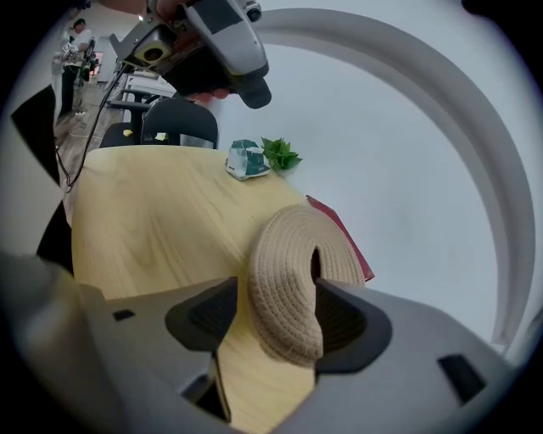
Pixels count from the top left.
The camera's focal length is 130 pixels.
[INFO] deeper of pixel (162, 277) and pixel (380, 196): pixel (380, 196)
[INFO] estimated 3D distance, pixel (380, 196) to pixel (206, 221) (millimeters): 550
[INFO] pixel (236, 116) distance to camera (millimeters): 625
